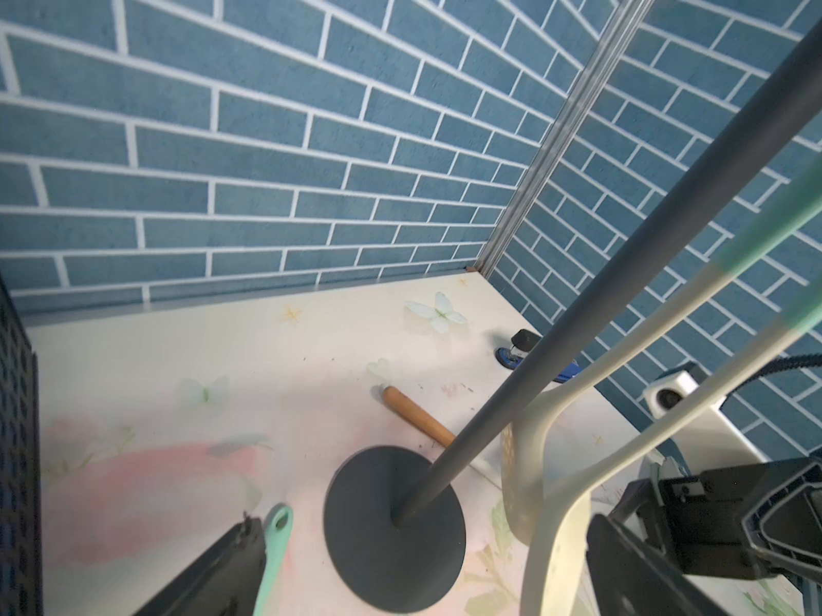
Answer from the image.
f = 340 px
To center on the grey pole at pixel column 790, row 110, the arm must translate right.
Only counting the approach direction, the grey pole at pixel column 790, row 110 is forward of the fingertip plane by 6.1 centimeters.
